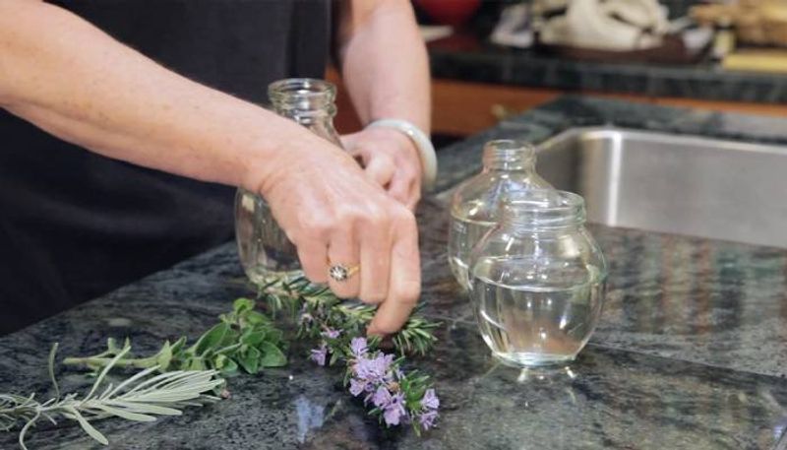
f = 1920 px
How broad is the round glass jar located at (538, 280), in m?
approx. 0.078m
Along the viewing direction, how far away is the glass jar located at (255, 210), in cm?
approx. 120.2cm
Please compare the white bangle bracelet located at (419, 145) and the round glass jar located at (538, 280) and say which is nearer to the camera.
the round glass jar
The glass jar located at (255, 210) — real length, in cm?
approx. 13.2cm
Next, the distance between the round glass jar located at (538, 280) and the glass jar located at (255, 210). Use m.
approx. 0.208m
